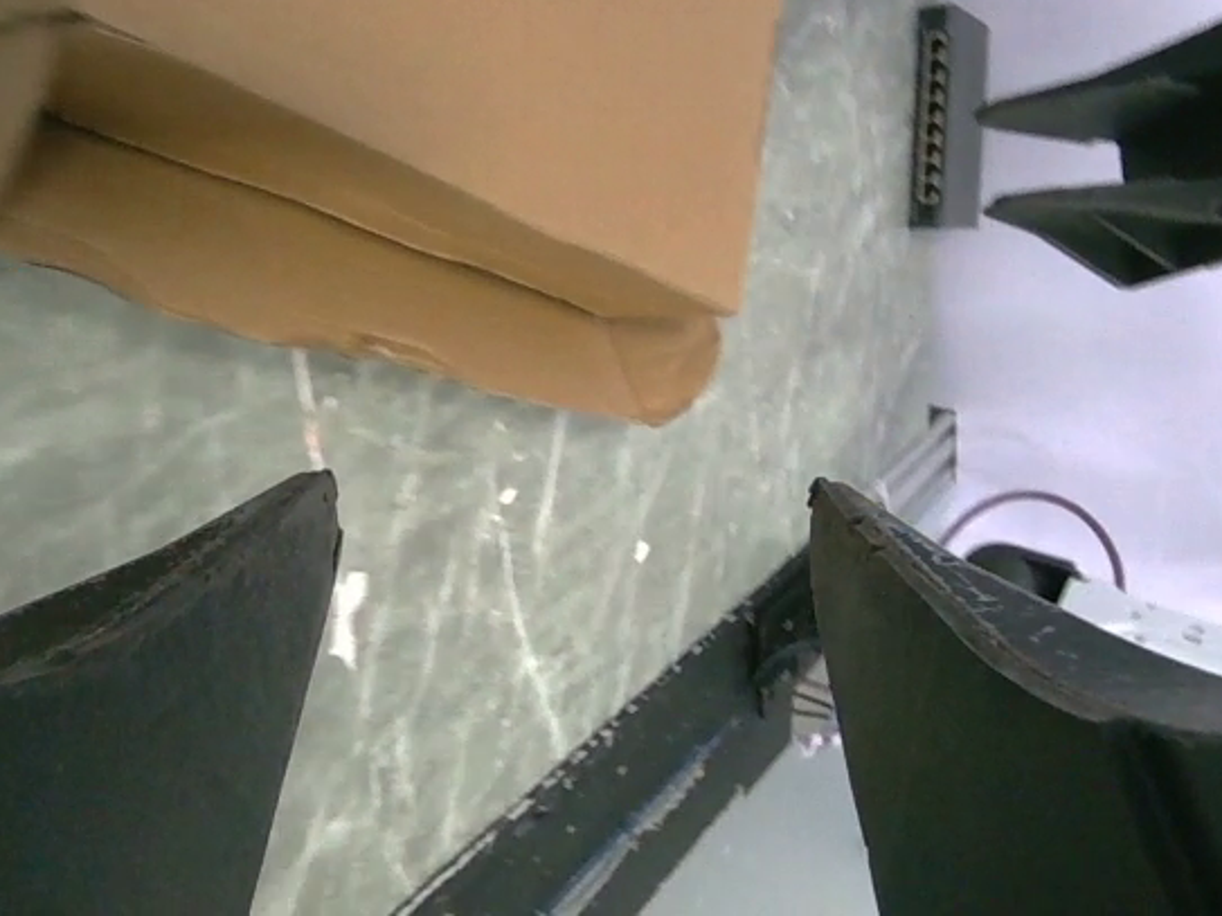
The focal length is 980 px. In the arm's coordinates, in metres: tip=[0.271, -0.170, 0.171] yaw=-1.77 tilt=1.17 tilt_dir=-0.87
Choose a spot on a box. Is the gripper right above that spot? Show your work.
Box: pixel (356, 70)
Where the gripper would land: (61, 417)
Error right in the picture ≈ 0.037 m
Error up in the picture ≈ 0.083 m
Picture right, in the arm's axes = (cos(yaw), sin(yaw)) = (cos(-1.77), sin(-1.77)) = (-0.198, -0.980)
Picture up, in the arm's axes = (-sin(yaw), cos(yaw)) = (0.980, -0.198)
Move = error right × picture right + error up × picture up = 0.037 × (-0.198, -0.980) + 0.083 × (0.980, -0.198) = (0.074, -0.053) m
Goal = tip + move = (0.271, -0.170) + (0.074, -0.053) = (0.345, -0.223) m
Distance to move = √(0.074² + (-0.053)²) = 0.091 m
Lined up (within 0.02 m)? 0.091 ≥ 0.02, so no
